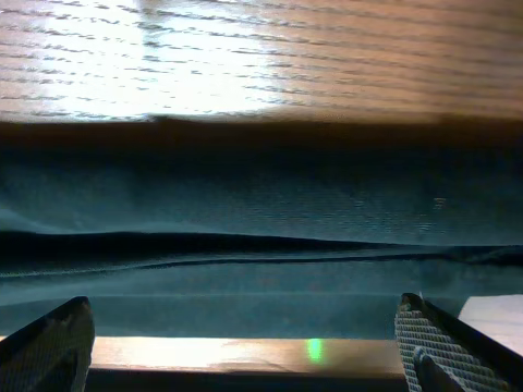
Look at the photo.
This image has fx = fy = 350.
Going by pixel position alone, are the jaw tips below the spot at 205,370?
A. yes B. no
B.

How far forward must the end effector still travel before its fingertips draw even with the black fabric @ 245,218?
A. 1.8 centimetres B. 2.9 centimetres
B.

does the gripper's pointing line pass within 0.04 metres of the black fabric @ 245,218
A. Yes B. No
A.

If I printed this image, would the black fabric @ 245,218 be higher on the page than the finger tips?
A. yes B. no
A.

